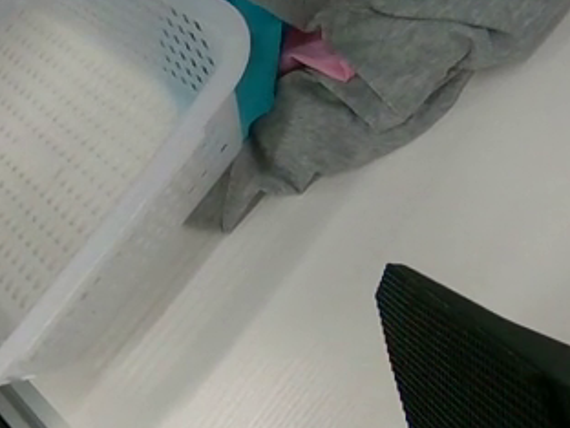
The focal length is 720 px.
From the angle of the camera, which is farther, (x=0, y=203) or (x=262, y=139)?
(x=0, y=203)

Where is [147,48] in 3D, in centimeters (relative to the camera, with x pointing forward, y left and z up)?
(46.2, 9.1, 10.9)

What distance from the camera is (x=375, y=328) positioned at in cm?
38.7

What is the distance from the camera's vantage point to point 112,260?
0.37 meters

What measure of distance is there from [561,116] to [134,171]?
0.26m

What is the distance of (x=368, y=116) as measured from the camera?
0.41 meters

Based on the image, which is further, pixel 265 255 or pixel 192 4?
pixel 265 255

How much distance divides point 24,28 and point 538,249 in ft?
1.37

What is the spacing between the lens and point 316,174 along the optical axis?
42.3 centimetres

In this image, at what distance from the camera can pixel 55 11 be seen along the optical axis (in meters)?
0.54

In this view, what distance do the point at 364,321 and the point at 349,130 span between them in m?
0.10

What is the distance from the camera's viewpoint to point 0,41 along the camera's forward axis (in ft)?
1.84

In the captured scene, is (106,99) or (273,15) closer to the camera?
(273,15)

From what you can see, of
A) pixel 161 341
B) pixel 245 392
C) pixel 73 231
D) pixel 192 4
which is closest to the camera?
pixel 192 4

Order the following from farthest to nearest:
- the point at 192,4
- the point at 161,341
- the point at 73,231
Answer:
the point at 73,231 > the point at 161,341 > the point at 192,4

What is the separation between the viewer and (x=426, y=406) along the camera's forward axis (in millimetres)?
128

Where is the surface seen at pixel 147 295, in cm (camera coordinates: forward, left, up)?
(43.5, 8.5, -5.0)

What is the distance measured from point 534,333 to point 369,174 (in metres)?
0.31

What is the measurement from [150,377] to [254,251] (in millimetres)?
96

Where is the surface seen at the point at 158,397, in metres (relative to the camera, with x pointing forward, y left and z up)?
(0.410, 0.074, -0.106)

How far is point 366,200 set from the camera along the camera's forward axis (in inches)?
16.33

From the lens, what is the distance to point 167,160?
343mm

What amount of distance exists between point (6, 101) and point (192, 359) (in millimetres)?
267
